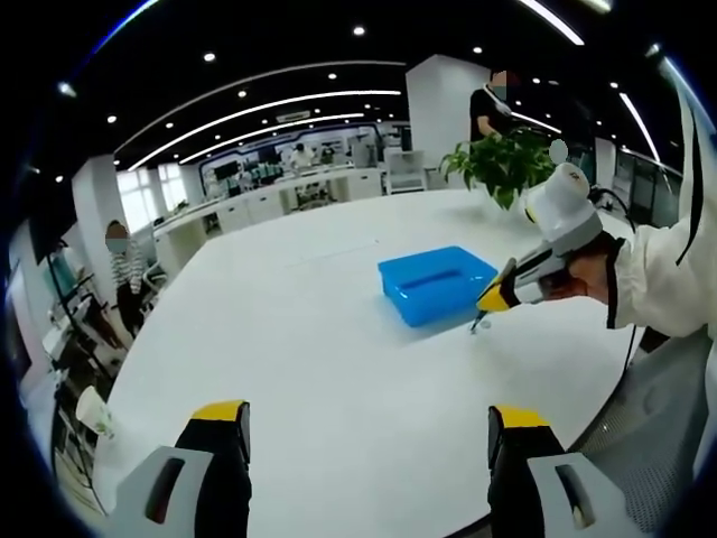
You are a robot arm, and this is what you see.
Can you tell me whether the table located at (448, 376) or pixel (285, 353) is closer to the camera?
The table located at (448, 376)
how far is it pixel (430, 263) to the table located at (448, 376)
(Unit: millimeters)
226 millimeters
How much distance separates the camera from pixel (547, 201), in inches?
6.2 inches
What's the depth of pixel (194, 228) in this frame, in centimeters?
267.4 centimeters
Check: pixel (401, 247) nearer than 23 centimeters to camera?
No
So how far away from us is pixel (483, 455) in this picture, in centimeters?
16.8 centimeters
